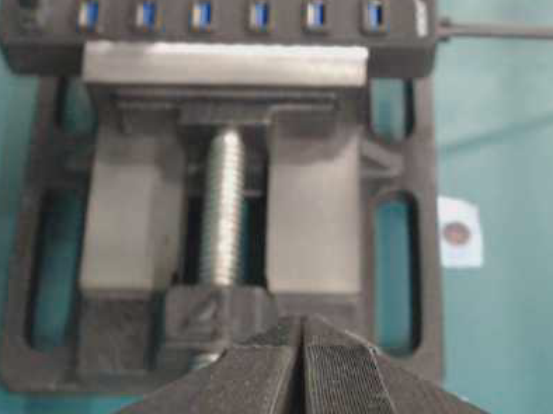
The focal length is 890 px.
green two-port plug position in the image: green two-port plug not visible
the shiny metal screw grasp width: 13 mm
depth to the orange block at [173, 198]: not visible
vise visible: yes
